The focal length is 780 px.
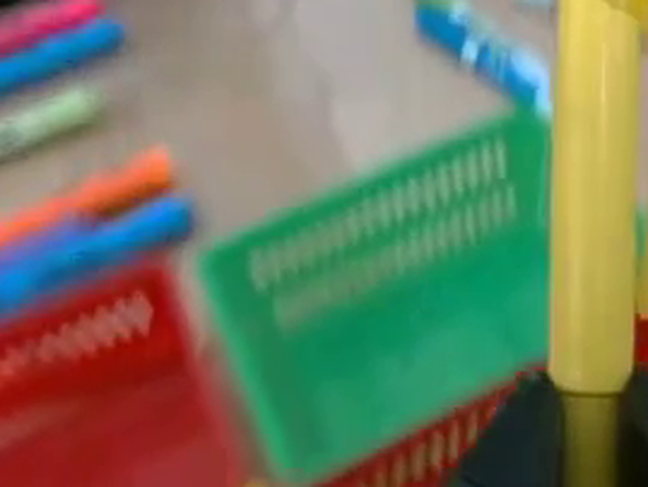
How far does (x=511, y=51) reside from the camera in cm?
41.7

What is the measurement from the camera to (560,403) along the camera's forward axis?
8.9 cm

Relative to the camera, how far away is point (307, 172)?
41.1 cm

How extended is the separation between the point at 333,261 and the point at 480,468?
0.259 meters

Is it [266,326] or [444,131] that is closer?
[266,326]

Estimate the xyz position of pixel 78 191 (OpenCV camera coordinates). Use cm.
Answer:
(-11.5, -2.5, 41.8)

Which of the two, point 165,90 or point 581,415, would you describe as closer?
point 581,415

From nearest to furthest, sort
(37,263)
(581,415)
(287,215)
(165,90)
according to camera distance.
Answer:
(581,415), (287,215), (37,263), (165,90)

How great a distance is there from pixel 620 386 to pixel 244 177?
1.125 ft

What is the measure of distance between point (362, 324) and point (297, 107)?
0.506 ft

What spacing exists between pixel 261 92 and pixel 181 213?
0.102 metres

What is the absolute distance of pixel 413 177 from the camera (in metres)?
0.323

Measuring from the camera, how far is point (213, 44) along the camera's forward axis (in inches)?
19.71

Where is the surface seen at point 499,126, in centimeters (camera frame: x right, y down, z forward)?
(7.3, -4.9, 32.2)

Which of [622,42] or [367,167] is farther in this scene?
[367,167]

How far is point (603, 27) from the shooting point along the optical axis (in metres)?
0.093

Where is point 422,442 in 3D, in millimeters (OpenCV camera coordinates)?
(32, 64, 249)

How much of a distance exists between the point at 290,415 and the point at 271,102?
200mm

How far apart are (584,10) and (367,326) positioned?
255 millimetres

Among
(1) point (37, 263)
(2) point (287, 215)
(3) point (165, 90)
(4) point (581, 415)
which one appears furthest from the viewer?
(3) point (165, 90)

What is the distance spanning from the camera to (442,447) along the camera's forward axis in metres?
0.252

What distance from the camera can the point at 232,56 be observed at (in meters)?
0.489

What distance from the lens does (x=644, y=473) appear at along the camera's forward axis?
7.5 cm
